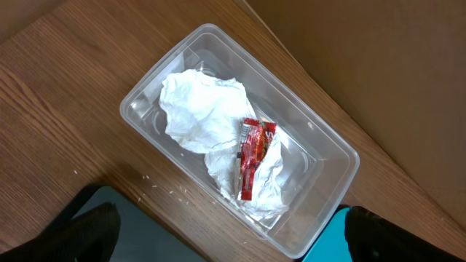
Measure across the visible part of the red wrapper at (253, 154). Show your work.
True size ≈ 13.1 cm
Endpoints: (245, 199), (260, 121)
Size in pixels = √((260 − 245)² + (199 − 121)²) = 79 px
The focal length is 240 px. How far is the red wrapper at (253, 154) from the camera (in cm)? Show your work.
Distance = focal length × true size ÷ size in pixels = 240 × 13.1 ÷ 79 = 39.8 cm
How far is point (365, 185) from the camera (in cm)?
47.5
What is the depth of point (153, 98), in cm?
37.1
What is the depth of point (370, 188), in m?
0.476
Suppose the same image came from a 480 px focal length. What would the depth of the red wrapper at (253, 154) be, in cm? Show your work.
Distance = focal length × true size ÷ size in pixels = 480 × 13.1 ÷ 79 = 79.6 cm
